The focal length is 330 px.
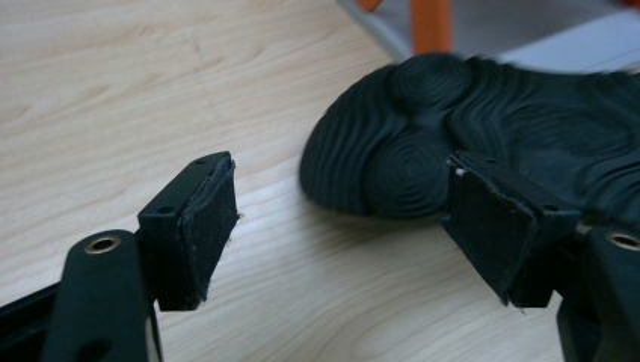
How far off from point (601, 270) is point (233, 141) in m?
0.191

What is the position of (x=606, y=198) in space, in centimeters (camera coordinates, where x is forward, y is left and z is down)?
(13.0, -11.4, 0.7)

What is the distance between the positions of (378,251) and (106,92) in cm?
21.5

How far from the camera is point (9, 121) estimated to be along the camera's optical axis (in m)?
0.212

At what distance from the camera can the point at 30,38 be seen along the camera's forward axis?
260 millimetres

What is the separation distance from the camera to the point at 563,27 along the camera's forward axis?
0.930ft

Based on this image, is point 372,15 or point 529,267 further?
point 372,15

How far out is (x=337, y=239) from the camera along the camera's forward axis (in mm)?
177

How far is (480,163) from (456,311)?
97 millimetres

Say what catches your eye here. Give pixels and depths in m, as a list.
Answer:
- overturned sandal [483,128]: 0.145 m

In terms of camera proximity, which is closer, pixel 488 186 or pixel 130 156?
pixel 488 186

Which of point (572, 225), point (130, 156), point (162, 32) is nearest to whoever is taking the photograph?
point (572, 225)

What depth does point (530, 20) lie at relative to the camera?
290 millimetres

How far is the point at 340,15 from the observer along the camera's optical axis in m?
0.298

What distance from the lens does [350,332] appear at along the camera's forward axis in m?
0.152

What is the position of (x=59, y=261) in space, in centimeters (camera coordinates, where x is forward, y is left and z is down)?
(16.3, 13.1, 4.0)

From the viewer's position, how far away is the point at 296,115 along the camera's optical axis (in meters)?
0.227

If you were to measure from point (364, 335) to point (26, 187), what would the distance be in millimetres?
203
